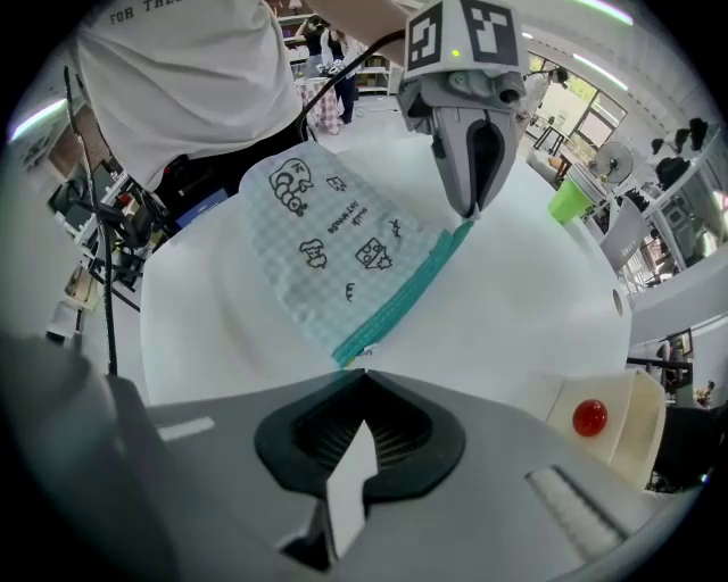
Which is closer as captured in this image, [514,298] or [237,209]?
[514,298]

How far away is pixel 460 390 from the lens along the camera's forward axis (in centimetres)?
11.5

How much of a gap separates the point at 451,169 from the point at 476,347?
155 millimetres

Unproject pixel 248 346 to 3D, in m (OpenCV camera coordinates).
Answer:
(-0.099, 0.051, 0.121)

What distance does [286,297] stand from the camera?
0.12 metres

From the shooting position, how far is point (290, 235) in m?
0.12

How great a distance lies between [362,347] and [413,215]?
0.462 feet

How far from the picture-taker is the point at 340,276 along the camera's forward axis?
0.13 metres

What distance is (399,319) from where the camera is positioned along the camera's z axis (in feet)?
0.41

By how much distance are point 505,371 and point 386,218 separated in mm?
174

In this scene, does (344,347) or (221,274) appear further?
(221,274)

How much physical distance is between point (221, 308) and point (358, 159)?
0.25 meters

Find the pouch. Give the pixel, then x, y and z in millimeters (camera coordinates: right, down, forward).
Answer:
(323, 246), at (-34, -30, 127)

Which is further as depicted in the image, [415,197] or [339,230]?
[415,197]

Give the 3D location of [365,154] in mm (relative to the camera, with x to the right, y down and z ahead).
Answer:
(-4, -195, 217)

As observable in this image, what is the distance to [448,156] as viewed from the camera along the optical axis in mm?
116

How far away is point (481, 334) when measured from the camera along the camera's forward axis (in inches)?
5.14

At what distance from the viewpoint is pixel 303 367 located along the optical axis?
118 millimetres
